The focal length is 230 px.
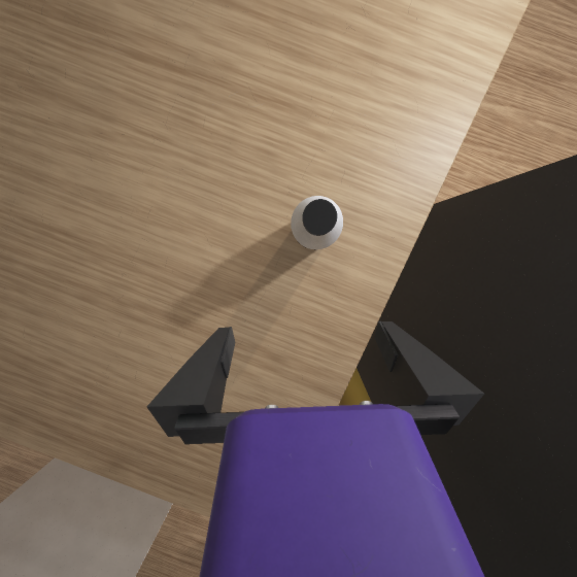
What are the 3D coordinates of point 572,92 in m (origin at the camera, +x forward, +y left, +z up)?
(1.084, -1.334, 0.923)

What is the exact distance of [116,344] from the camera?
41.0 centimetres

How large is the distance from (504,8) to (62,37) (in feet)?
1.97

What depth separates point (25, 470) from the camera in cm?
170.3

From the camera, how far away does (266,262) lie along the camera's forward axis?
36.7 centimetres

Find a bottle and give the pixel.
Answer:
[316,223]

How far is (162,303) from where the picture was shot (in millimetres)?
391

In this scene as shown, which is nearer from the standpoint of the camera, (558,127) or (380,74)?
(380,74)

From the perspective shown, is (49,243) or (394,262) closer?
(394,262)

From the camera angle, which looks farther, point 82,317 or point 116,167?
point 82,317

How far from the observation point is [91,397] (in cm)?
43.3

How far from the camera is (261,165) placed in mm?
343

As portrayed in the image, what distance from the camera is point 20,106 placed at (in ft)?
1.16

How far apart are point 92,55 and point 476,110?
1.796ft

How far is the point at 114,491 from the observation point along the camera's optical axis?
1562 millimetres

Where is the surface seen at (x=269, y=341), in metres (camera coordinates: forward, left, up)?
(0.390, 0.032, -0.090)

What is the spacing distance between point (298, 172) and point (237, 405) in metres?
0.40

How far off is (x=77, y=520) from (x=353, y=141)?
2335 millimetres
